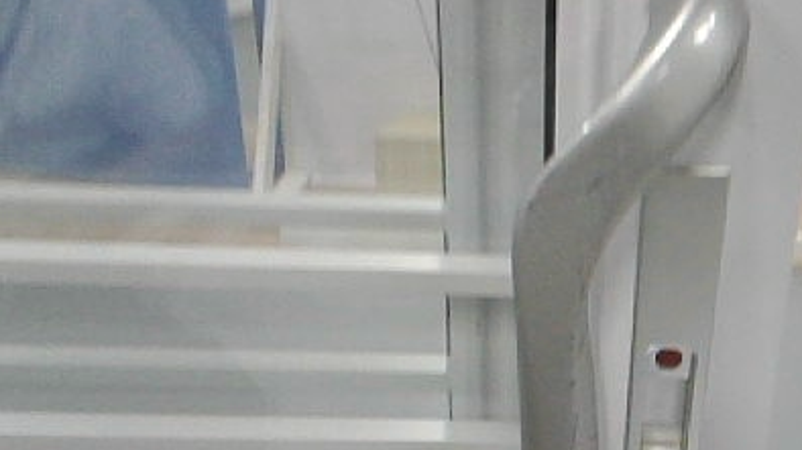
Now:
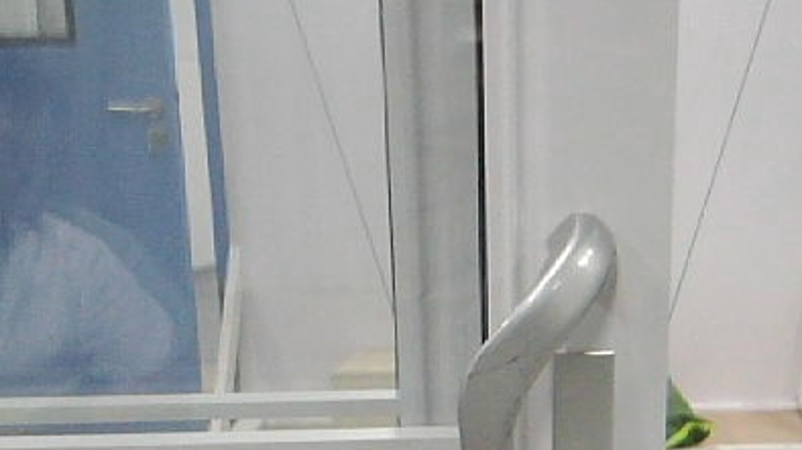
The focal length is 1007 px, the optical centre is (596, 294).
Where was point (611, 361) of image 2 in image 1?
[725, 184]
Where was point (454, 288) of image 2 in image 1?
[510, 66]
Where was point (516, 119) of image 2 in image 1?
out of view
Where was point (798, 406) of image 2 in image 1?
out of view
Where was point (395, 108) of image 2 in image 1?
out of view
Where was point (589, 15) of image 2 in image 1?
out of view
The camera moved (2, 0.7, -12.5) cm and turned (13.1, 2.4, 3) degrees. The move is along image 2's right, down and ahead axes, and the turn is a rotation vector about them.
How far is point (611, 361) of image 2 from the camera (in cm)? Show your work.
In image 1: (725, 184)
Lens distortion: small
Corrected for the turn = (725, 184) rotated by (-13.1, -2.4, -3) degrees = (682, 410)
Parallax in x = 682 - 611 = 71 px
Pixels from centre = 682 - 596 = 86 px
Depth = (focal length * move right - pixels from centre * move ahead) / parallax = (1007 * 2 - 86 * (-12.5)) / 71 = (2014 - (-1075)) / 71 = 3089 / 71 = 43.5 cm
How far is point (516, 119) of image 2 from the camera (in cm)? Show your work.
In image 1: out of view, so can't triangulate
Depth ~ 42.5 cm
